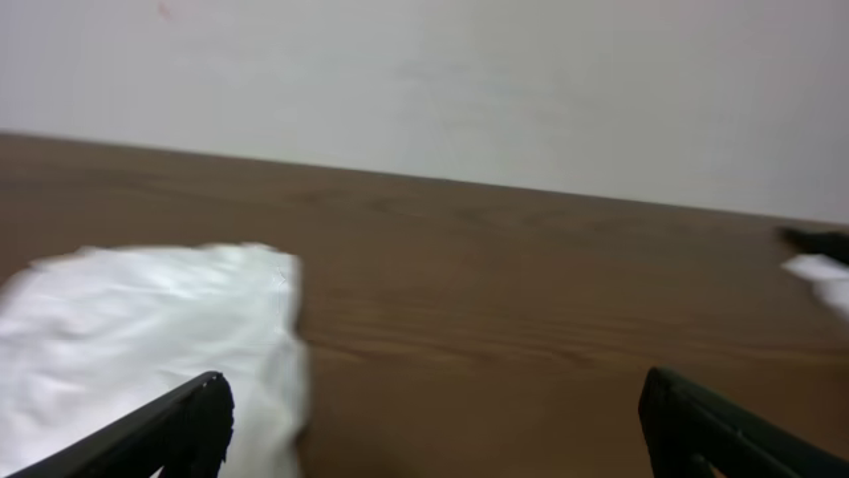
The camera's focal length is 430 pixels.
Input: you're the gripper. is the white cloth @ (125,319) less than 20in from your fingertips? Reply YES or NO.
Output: YES.
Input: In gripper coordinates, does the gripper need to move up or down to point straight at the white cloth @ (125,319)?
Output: Down.
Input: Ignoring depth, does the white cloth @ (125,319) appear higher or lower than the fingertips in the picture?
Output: Higher.
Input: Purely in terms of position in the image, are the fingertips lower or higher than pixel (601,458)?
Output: Higher.
